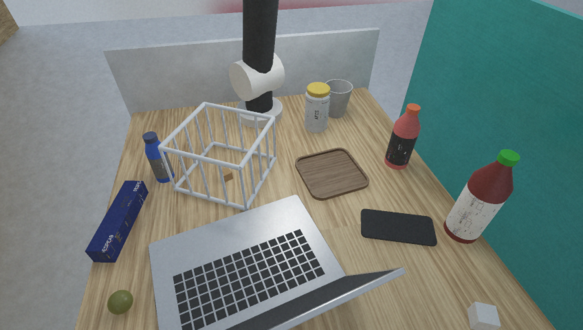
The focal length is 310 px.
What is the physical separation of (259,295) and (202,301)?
0.329 ft

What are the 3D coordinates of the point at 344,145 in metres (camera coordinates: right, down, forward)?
(0.150, -0.056, 0.877)

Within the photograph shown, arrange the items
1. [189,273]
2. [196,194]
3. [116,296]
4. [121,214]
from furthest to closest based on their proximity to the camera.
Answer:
1. [196,194]
2. [121,214]
3. [189,273]
4. [116,296]

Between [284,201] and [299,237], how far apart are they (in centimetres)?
10.2

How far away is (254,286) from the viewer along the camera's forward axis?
56.2 centimetres

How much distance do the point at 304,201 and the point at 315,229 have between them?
0.09 metres

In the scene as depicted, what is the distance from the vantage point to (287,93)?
106.2 cm

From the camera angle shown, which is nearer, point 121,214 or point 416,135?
point 121,214

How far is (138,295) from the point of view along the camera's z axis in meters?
0.56

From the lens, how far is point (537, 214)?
0.73 meters

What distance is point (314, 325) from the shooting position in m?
0.53

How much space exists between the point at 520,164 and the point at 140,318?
0.90 meters

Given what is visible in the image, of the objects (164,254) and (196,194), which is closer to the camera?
(164,254)

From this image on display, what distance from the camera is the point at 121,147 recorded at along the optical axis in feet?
7.38

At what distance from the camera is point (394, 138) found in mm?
757

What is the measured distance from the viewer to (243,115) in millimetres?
919

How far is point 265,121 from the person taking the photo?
3.000 feet

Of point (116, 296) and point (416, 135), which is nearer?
point (116, 296)

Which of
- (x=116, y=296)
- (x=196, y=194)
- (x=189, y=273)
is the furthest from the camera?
(x=196, y=194)

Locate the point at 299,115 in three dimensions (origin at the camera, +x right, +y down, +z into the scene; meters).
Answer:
(0.025, -0.160, 0.985)

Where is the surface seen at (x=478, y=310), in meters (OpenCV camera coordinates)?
(0.313, 0.243, 0.514)

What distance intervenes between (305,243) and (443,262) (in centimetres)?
27.8

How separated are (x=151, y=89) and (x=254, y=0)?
45.8 centimetres
